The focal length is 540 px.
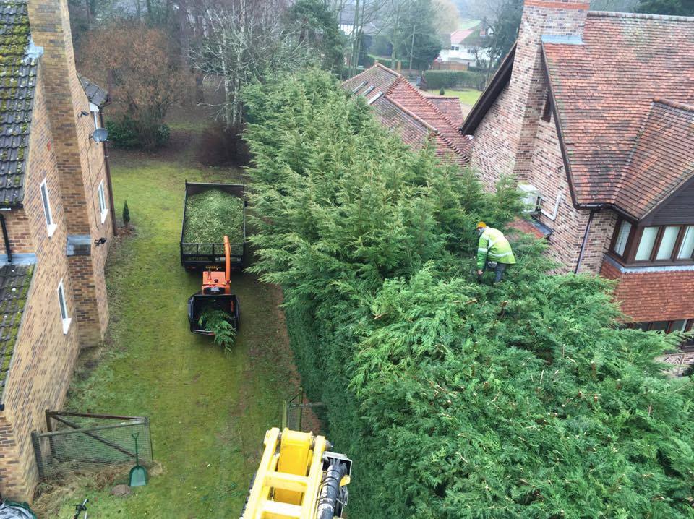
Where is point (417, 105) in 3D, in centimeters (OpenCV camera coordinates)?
(356, -776, 2730)

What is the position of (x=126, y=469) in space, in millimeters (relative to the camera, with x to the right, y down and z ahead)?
(-4936, 4709, 12109)

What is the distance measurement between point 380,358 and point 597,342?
11.9 feet

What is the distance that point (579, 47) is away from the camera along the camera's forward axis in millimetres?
15586

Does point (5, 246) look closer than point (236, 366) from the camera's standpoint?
Yes

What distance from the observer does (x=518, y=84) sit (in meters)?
16.5

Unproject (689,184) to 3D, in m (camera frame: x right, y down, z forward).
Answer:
(8.12, -1.78, 12.81)

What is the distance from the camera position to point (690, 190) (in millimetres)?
13070

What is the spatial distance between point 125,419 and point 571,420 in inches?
363

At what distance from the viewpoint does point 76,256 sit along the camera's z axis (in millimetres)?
14516

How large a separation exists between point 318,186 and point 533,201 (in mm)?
6944

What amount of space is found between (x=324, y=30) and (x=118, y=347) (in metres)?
29.9

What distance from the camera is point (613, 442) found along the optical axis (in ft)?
23.2

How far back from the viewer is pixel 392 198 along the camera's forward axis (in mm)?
12984

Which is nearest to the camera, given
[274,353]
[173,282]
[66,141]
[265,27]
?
[66,141]

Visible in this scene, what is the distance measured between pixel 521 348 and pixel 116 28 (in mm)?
34385

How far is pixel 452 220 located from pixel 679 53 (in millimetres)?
10005

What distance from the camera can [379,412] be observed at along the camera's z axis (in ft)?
27.4

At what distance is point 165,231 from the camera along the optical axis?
2381 centimetres

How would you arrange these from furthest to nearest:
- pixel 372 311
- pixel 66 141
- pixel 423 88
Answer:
pixel 423 88 > pixel 66 141 > pixel 372 311

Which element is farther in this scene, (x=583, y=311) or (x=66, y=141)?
(x=66, y=141)

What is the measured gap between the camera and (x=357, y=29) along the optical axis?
187 ft

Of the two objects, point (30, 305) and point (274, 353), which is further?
point (274, 353)
